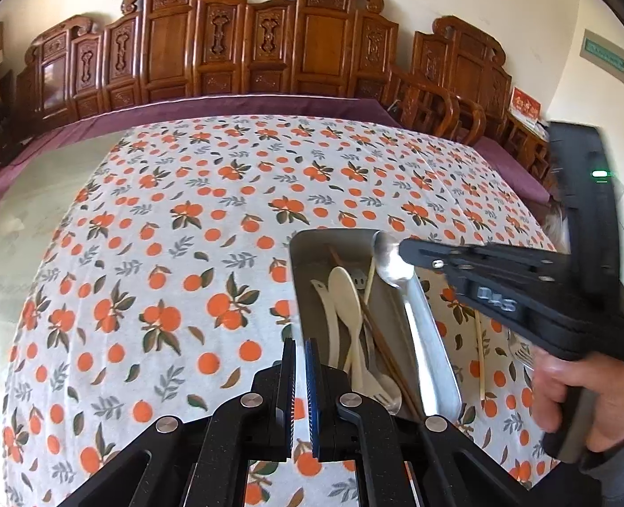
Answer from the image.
Ranking pixel (78, 354) and pixel (253, 98) by distance from the camera, which comes out farther?
1) pixel (78, 354)
2) pixel (253, 98)

2

From this vantage point, how far off is pixel (109, 313)?
1) 8.2 cm
2) 23.1 cm
3) 16.4 cm
4) 11.6 cm

2

need distance pixel (363, 279) to pixel (253, 98)
1) 209.4 cm
2) 102.3 cm

2

Pixel (243, 366) from pixel (78, 354), distance?
1) 35.2 cm
2) 18.6 cm

2

Distance of pixel (134, 173) from the lens?
1) 39.8 cm
2) 156.7 cm
3) 99.2 cm
4) 62.8 cm

1

depth of pixel (243, 366)
1) 39.5 cm
2) 121.3 cm
3) 69.2 cm
4) 22.6 cm

4

